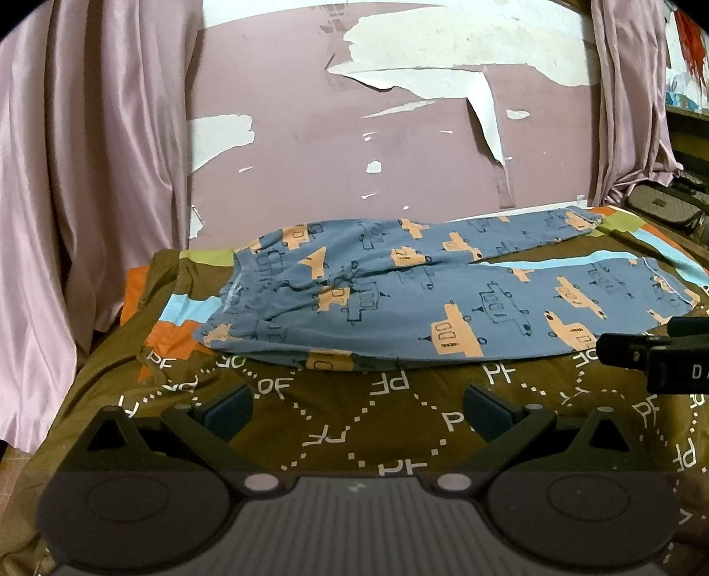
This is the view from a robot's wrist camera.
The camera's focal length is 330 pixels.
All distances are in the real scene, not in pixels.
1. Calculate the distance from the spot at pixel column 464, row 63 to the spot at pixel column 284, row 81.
34.6 cm
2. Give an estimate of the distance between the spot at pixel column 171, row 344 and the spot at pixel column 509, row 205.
69.6 cm
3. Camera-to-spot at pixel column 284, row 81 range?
44.7 cm
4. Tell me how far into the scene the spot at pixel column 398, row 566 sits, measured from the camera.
3.6 cm
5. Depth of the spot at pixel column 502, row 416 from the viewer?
10.3 cm
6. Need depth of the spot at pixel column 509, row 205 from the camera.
65.5 cm
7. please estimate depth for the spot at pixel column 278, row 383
28.0 cm
